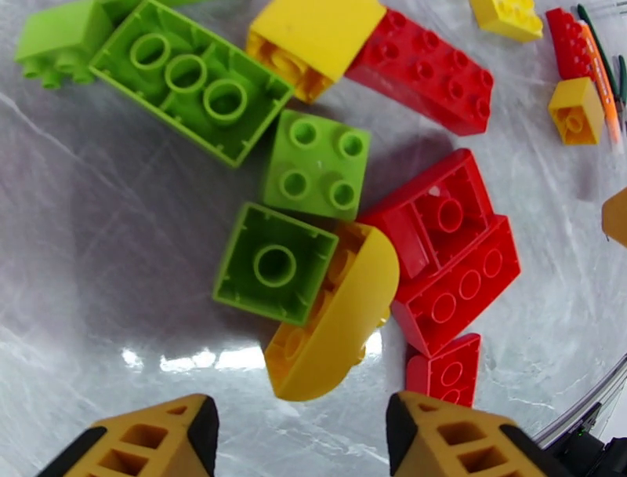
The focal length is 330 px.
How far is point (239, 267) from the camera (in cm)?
10.2
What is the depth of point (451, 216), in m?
0.12
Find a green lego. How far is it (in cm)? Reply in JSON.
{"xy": [59, 56], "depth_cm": 6.7}
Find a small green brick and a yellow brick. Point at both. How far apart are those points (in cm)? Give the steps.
Small green brick: at (317, 168), depth ≈ 10.3 cm
Yellow brick: at (512, 19), depth ≈ 11.6 cm
Difference across the image ≈ 15.0 cm
Depth difference = 11.6 − 10.3 = 1.3 cm
Straight-line distance = √(difference across the image² + depth difference²) = √(15.0² + 1.3²) = 15.1 cm
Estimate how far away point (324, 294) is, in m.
0.11
